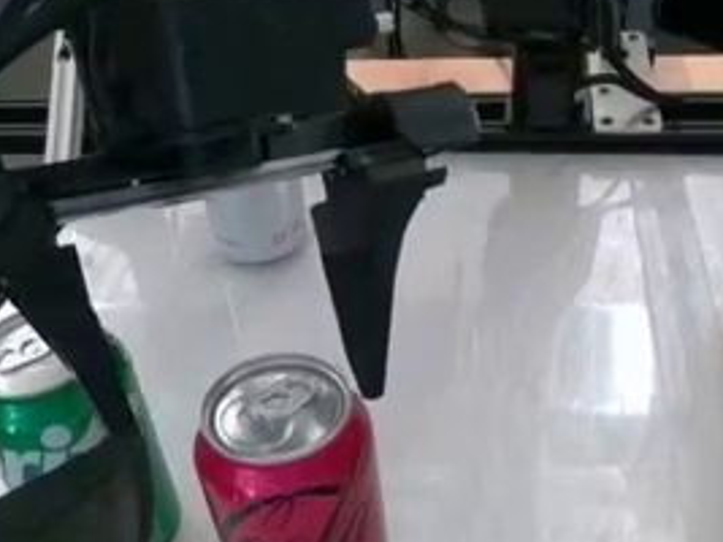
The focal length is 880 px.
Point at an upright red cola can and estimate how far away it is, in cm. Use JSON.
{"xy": [293, 510], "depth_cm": 29.2}
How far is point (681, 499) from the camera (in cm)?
42.5
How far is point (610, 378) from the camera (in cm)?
49.5
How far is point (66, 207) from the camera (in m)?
0.24
